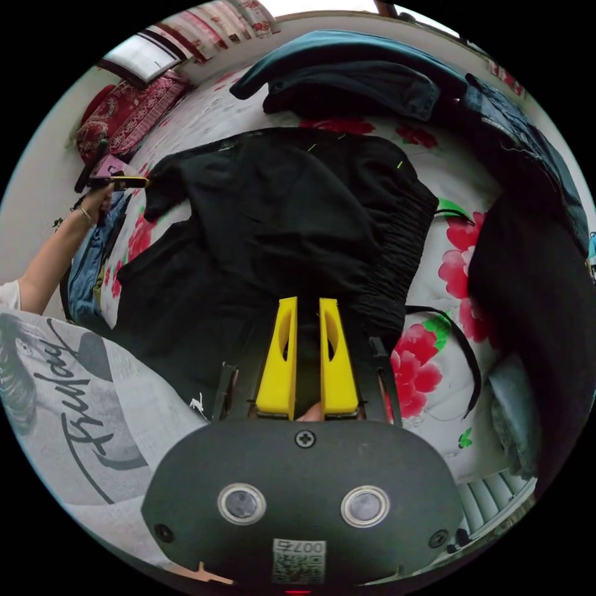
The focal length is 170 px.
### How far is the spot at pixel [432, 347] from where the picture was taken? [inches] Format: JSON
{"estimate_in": 6}

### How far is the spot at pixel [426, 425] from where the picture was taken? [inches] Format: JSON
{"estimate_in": 6}

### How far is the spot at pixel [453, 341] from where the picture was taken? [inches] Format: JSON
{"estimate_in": 6}

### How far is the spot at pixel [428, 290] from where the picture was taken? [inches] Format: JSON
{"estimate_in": 6}

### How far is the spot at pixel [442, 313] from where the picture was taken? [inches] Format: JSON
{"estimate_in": 6}

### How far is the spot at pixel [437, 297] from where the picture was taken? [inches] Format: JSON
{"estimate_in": 6}

